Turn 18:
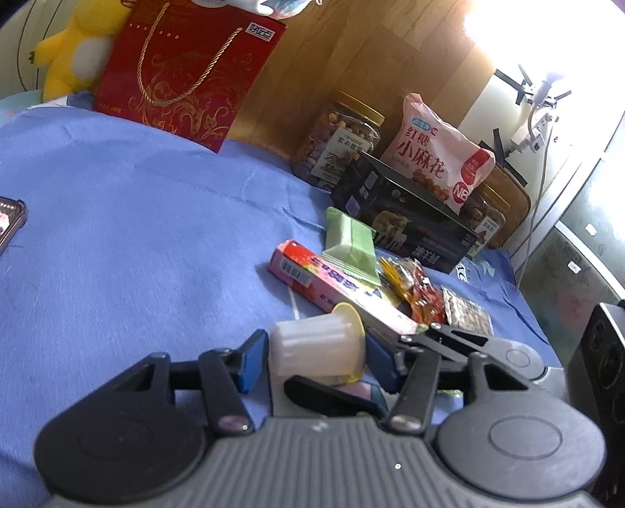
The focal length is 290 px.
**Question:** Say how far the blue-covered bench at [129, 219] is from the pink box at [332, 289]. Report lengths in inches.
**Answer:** Roughly 6.2 inches.

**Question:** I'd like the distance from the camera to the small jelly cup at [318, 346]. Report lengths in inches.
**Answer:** I'd say 5.3 inches.

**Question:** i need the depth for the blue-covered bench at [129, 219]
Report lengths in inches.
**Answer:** It's 6.9 inches away.

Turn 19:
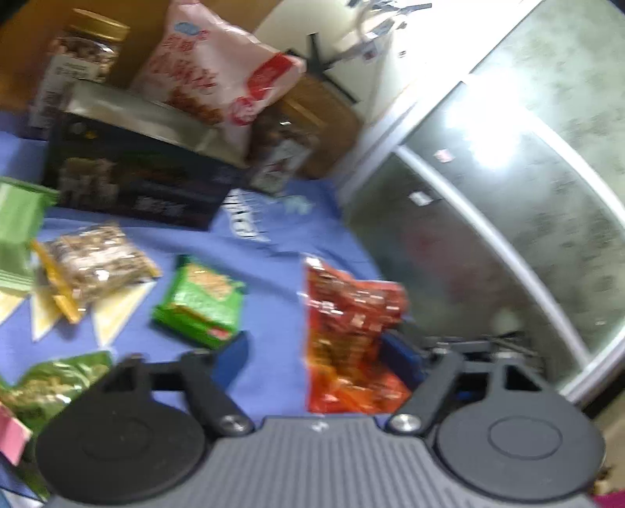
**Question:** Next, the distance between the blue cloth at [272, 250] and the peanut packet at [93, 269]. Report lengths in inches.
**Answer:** Just about 8.8 inches.

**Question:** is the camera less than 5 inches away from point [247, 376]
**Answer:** Nope

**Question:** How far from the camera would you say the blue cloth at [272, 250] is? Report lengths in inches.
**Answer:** Around 13.7 inches.

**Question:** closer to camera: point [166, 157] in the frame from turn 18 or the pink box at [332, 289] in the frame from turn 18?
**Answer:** It looks like the pink box at [332, 289] in the frame from turn 18 is nearer.

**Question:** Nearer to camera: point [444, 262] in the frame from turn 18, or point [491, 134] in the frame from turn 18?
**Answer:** Should be point [444, 262] in the frame from turn 18.

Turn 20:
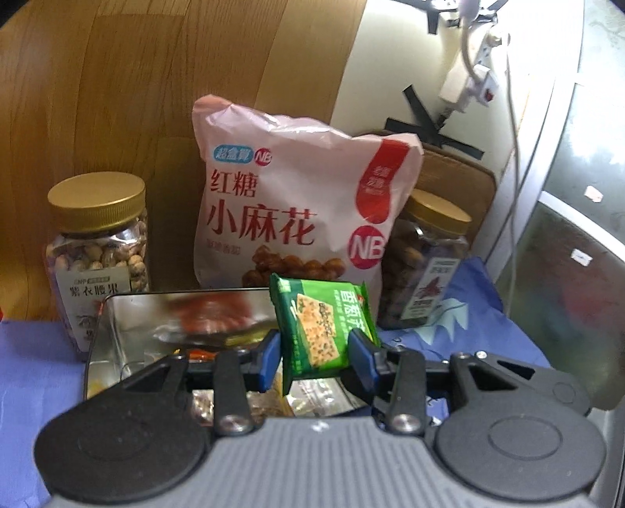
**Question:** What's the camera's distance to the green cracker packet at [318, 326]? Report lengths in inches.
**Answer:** Approximately 6.1 inches.

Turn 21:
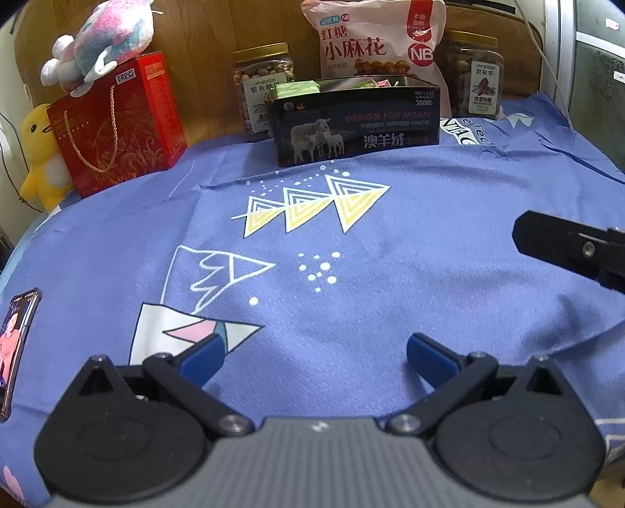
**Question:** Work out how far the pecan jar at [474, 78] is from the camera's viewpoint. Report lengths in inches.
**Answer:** 14.0 inches.

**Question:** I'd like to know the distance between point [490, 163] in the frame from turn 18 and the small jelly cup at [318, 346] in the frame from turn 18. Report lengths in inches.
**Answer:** Somewhere around 22.8 inches.

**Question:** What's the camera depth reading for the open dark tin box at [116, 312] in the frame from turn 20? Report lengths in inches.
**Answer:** Approximately 7.2 inches.

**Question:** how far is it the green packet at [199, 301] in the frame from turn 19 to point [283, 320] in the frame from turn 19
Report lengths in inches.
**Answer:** Best guess: 4.0 inches.

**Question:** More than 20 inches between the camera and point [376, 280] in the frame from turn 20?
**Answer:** Nope

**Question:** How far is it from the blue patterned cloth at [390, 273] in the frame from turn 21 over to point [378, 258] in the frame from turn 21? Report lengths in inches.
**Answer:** They're about 0.7 inches apart.

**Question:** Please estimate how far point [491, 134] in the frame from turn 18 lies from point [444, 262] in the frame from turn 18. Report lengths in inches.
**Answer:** It's about 14.9 inches.

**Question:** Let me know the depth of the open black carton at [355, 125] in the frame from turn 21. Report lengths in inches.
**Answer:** Approximately 11.8 inches.

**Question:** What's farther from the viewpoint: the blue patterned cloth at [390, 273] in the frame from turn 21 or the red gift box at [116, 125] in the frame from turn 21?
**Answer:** The red gift box, it's more distant.

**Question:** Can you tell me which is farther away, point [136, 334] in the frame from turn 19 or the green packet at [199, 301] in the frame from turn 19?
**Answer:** Looks like the green packet at [199, 301] in the frame from turn 19.

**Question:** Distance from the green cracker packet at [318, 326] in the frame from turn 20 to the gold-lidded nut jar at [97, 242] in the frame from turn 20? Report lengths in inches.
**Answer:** 6.8 inches or so.

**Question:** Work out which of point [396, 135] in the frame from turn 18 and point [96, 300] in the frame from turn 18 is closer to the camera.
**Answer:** Point [96, 300] in the frame from turn 18 is the nearer one.

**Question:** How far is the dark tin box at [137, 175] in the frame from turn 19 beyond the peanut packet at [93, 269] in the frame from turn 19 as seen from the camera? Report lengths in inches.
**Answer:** The gap is 2.4 inches.

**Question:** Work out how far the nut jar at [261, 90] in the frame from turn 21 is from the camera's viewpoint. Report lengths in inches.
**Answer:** Approximately 14.5 inches.

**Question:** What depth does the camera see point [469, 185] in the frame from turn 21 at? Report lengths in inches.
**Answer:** I'd say 10.0 inches.

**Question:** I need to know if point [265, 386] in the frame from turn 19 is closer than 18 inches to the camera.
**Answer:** Yep

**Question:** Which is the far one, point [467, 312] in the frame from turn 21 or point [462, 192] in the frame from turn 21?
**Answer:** point [462, 192] in the frame from turn 21

